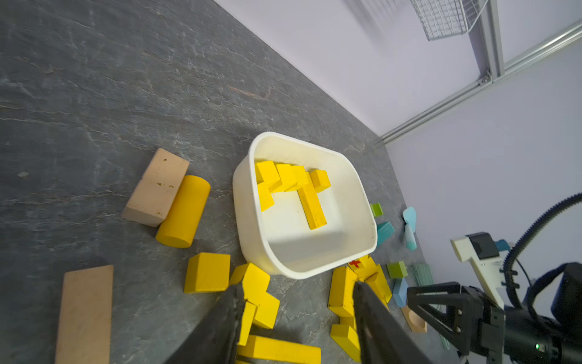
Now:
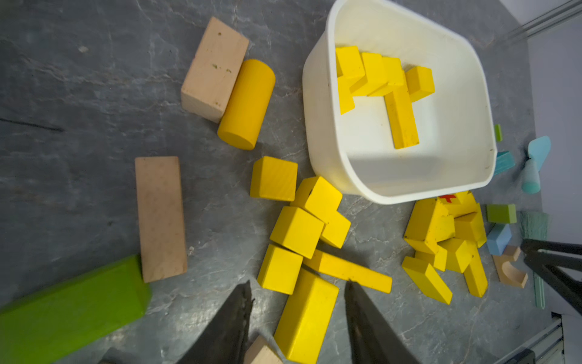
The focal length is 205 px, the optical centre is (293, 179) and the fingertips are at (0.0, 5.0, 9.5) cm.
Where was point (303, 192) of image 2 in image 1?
[236, 280]
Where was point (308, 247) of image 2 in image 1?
[242, 334]
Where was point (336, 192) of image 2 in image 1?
[265, 275]
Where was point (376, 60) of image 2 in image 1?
[287, 168]
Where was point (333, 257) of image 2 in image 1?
[266, 339]
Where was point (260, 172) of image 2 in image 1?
[196, 269]
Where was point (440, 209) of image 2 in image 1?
[350, 274]
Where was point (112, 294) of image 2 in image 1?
out of view
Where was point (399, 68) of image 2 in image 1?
[304, 172]
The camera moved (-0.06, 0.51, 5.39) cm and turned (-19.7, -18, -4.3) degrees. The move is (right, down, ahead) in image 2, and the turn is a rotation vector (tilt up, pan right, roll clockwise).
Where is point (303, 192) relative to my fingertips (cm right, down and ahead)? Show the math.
Match in image 1: (236, 280)
Lens distortion: small
Without the rotation = (236, 280) rotated by (19.7, 18, 4.3) degrees = (301, 198)
Disparity in y = 198 - 192 = 6 px, too small to triangulate
Depth by eye: about 17.6 cm
Right of the camera = (x - centre x) * depth / focal length = (303 - 293) * 17.6 / 205 = 0.9 cm
Down from the camera = (y - centre y) * depth / focal length = (192 - 179) * 17.6 / 205 = 1.1 cm
From the fingertips = (right, down, depth) - fingertips = (0.9, 1.1, 17.6) - (0.0, 5.0, 9.5) = (0.9, -3.9, 8.1) cm
Between the fingers? no
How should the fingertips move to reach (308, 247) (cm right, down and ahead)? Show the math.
Match in image 1: (242, 334)
Lens distortion: small
Without the rotation = (242, 334) rotated by (19.7, 18, 4.3) degrees = (304, 239)
Disparity in y = 239 - 247 = -8 px, too small to triangulate
Depth by eye: about 16.5 cm
Right of the camera: about 1.2 cm
Down from the camera: about 5.2 cm
From the fingertips = (right, down, depth) - fingertips = (1.2, 5.2, 16.5) - (0.0, 5.0, 9.5) = (1.2, 0.2, 7.0) cm
Between the fingers? no
